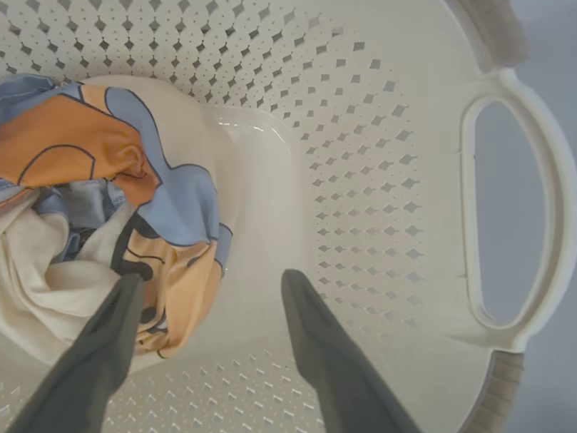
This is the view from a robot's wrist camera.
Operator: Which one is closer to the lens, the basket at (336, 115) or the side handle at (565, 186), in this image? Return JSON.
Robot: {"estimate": "side handle"}
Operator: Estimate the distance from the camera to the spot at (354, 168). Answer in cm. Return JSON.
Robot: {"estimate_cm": 19.4}
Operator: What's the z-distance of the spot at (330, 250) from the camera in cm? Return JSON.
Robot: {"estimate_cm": 21.1}
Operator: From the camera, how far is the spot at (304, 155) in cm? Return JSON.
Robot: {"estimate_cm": 21.5}
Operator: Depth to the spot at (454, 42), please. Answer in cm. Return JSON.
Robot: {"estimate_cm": 13.0}
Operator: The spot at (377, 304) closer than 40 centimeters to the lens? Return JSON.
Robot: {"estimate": true}
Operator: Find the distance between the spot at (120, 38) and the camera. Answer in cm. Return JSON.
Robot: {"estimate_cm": 14.2}
